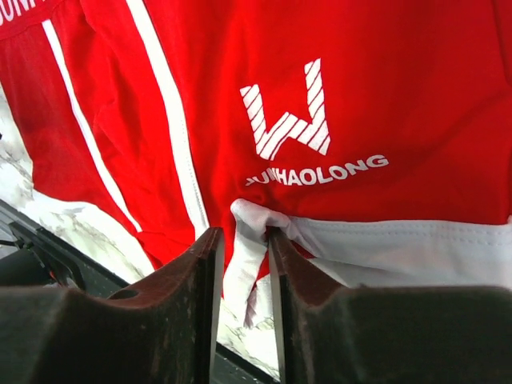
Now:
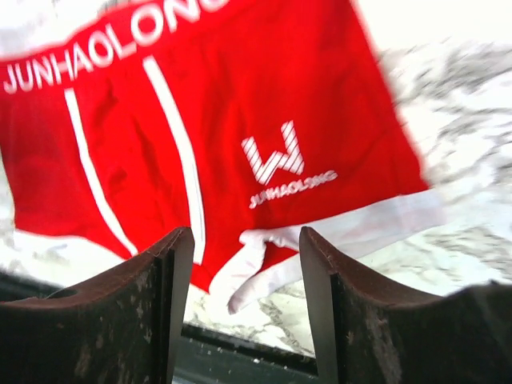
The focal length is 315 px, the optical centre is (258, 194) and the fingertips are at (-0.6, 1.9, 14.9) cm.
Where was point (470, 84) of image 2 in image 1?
out of view
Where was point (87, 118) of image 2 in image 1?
[68, 56]
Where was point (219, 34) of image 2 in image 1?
out of view
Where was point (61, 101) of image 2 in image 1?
[42, 36]
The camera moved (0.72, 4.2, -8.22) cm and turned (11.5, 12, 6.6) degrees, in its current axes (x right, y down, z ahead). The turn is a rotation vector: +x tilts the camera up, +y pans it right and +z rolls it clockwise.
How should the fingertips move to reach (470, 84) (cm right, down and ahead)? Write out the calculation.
Match in image 1: out of view, so can't triangulate
Depth by eye ~ 14.8 cm
Right of the camera ~ 10.1 cm
Down from the camera ~ -5.3 cm
From the fingertips = (right, down, depth) - fingertips = (10.1, -5.3, 14.8) - (-0.6, 1.9, 14.9) = (10.7, -7.2, -0.1) cm
Would closing now pinch that exact spot? no
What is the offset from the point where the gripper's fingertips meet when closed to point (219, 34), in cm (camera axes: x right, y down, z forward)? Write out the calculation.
Match in image 1: out of view, so can't triangulate
Depth by eye ~ 18.2 cm
Right of the camera ~ -2.3 cm
Down from the camera ~ -9.4 cm
From the fingertips = (right, down, depth) - fingertips = (-2.3, -9.4, 18.2) - (-0.6, 1.9, 14.9) = (-1.7, -11.3, 3.3) cm
Would closing now pinch that exact spot? no
